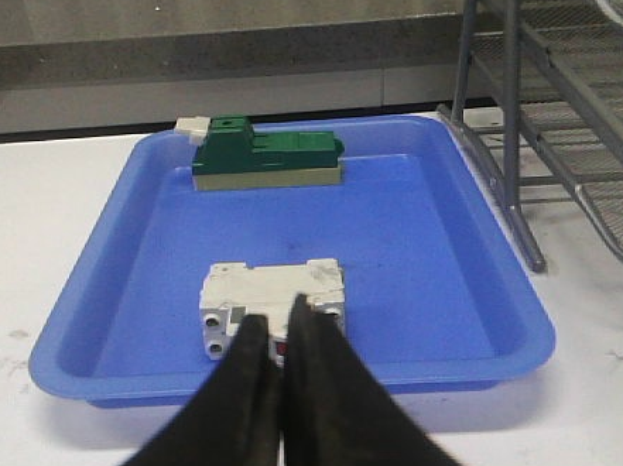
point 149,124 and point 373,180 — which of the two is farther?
point 149,124

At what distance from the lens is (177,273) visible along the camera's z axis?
17.87 inches

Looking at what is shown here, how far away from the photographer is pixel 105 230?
1.478 feet

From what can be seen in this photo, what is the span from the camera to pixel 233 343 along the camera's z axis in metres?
0.110

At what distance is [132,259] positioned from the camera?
1.518ft

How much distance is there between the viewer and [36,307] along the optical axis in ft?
1.420

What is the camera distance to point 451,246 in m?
0.462

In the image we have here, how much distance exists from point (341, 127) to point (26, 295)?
11.24 inches

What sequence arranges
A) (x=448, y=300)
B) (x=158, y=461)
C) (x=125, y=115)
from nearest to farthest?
(x=158, y=461), (x=448, y=300), (x=125, y=115)

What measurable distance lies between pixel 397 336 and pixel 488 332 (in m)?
0.049

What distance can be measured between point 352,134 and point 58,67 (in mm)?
288

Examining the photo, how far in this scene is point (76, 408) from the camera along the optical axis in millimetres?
355

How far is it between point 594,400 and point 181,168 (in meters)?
0.371

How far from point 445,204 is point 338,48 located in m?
0.232

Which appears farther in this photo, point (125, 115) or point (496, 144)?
point (125, 115)

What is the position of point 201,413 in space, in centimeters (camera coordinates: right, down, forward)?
(-1.4, 2.2, 8.7)

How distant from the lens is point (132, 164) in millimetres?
540

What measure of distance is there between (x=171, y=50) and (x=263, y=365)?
0.583m

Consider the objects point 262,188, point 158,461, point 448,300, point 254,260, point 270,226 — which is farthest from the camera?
point 262,188

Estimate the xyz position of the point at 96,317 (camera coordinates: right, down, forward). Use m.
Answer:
(-0.123, 0.048, 0.395)

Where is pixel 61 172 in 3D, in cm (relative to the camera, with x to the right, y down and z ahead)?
(-22.1, -5.3, 60.4)

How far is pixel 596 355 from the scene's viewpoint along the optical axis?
372 millimetres

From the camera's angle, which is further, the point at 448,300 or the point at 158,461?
the point at 448,300
